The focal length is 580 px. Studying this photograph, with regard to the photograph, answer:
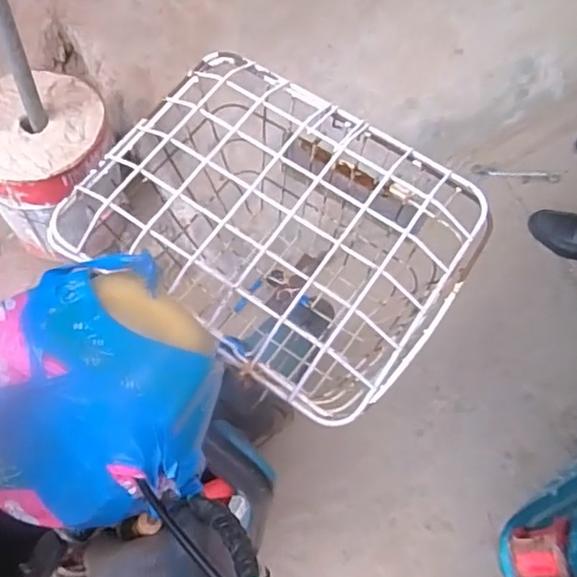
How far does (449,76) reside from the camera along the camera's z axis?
162.0 centimetres

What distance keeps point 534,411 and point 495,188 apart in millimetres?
589

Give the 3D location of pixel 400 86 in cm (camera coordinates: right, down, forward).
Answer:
(31.5, -57.0, 162.5)

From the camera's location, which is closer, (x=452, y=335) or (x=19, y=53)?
(x=19, y=53)

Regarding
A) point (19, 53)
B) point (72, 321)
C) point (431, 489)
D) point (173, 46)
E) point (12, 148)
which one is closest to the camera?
point (72, 321)

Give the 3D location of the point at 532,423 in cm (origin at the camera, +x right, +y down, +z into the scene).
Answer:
(54.4, 30.0, 129.6)

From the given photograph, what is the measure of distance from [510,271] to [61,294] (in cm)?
130.7

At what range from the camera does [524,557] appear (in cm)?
73.9

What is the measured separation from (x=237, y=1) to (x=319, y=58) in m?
0.31

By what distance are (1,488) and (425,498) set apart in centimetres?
107.9

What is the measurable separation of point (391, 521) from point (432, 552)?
107 millimetres

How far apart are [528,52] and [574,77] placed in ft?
0.49

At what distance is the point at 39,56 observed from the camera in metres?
1.60

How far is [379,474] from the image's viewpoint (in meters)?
1.26

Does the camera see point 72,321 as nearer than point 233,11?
Yes

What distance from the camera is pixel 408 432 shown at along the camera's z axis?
1327mm

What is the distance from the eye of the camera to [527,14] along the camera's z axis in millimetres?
1702

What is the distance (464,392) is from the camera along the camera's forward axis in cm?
135.6

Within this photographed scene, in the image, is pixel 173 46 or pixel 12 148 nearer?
pixel 12 148

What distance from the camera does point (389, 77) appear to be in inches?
64.31

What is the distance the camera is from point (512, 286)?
144.3cm

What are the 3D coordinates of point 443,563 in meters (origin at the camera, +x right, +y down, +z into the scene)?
(0.313, 0.554, 1.174)

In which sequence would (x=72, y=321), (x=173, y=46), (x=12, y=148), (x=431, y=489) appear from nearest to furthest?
(x=72, y=321)
(x=12, y=148)
(x=431, y=489)
(x=173, y=46)
